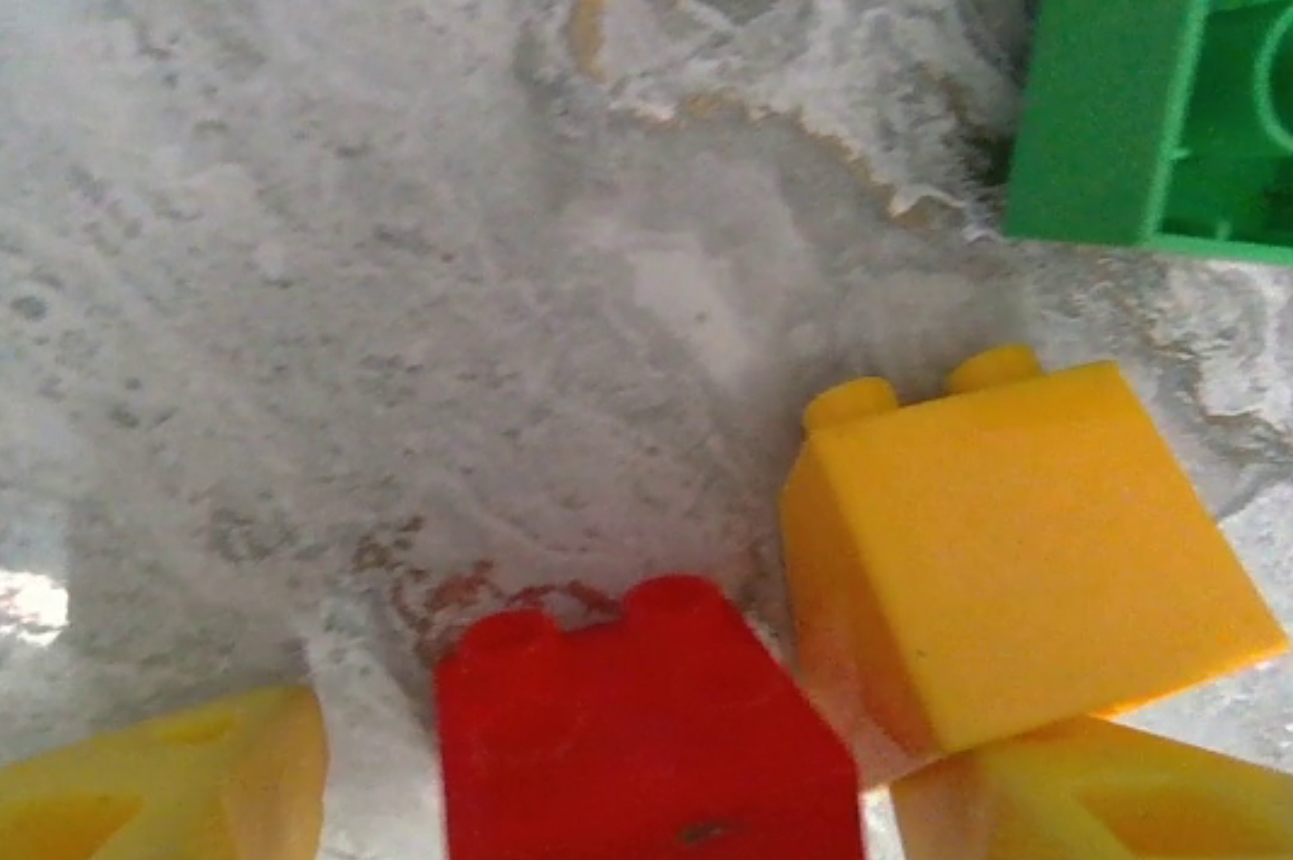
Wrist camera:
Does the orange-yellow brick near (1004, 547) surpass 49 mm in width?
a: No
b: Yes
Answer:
a
